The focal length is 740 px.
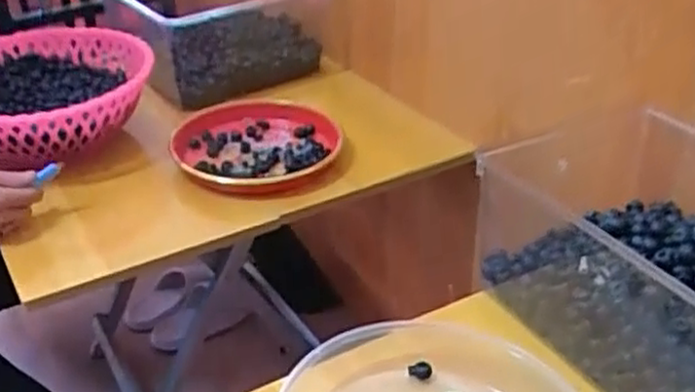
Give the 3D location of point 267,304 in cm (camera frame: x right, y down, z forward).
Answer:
(-15.3, 20.7, 139.7)

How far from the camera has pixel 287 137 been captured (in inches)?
40.00

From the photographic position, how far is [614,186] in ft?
2.531

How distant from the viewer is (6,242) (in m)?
0.825

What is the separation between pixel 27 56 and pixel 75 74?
13.7 cm

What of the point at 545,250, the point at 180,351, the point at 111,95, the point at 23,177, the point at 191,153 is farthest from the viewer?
the point at 180,351

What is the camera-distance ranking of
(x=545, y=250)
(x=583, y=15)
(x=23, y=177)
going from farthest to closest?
(x=583, y=15)
(x=23, y=177)
(x=545, y=250)

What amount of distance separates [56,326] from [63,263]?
1.538 feet

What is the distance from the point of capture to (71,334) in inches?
53.30

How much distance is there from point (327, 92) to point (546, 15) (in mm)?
377

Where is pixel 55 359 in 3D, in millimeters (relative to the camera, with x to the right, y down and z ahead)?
(-571, 319, 1379)

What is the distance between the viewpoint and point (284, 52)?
1181 mm

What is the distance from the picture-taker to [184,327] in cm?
141.2

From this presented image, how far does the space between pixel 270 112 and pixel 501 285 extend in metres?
0.456

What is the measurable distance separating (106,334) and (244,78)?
21.55 inches

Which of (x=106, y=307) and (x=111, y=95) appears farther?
(x=106, y=307)

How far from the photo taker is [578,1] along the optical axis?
4.170 ft

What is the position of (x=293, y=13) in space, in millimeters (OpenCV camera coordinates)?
(-88, -289, 1200)

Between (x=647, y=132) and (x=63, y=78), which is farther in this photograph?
(x=63, y=78)

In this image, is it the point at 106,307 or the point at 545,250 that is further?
the point at 106,307

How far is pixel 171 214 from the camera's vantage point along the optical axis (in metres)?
0.952

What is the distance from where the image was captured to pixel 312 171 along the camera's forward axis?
91.9 cm

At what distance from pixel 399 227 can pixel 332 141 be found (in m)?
0.313
